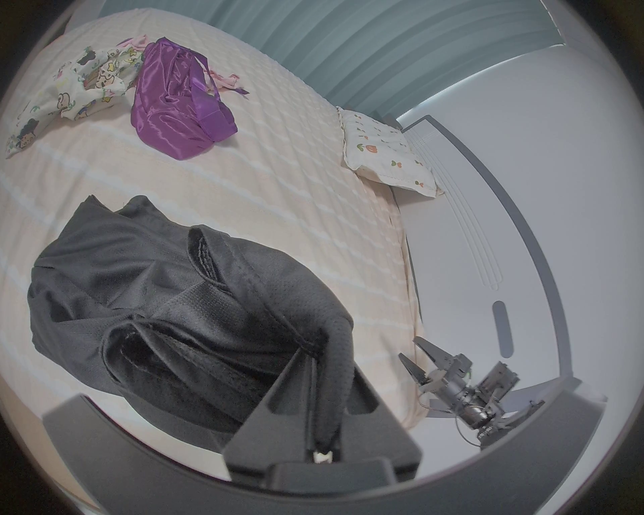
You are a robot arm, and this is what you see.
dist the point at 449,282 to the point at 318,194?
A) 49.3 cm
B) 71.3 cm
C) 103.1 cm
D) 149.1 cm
A) 49.3 cm
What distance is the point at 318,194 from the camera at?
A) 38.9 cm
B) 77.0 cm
A) 38.9 cm
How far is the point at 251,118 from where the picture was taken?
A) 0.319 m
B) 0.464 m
A) 0.319 m
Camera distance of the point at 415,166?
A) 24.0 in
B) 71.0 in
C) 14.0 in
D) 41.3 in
A) 24.0 in
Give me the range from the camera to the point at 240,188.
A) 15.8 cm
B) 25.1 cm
B) 25.1 cm
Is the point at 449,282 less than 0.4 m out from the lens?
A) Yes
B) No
B) No
